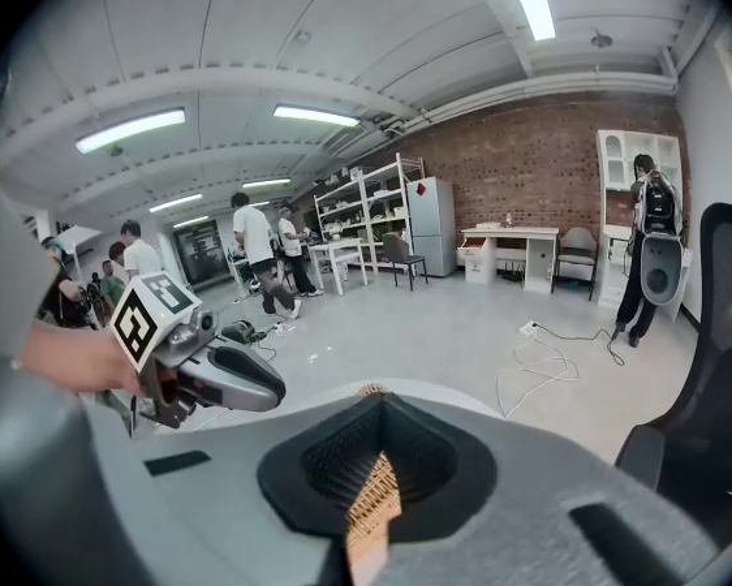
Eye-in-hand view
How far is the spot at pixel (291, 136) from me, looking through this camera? 301 cm
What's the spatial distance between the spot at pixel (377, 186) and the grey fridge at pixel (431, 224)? 189 cm
